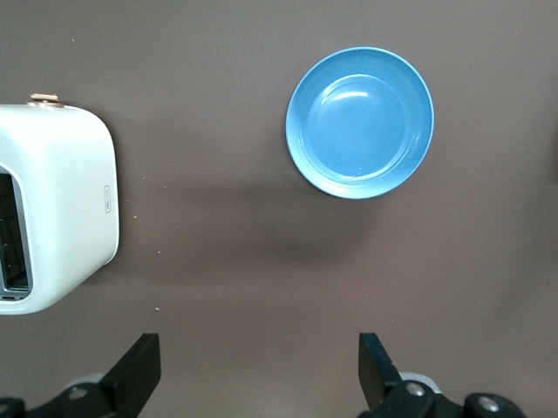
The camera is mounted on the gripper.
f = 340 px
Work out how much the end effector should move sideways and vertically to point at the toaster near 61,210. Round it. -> left by 9 inches and up by 2 inches
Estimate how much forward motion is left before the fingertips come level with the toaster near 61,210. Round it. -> 8 inches
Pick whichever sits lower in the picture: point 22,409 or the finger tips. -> point 22,409
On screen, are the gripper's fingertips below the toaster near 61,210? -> yes
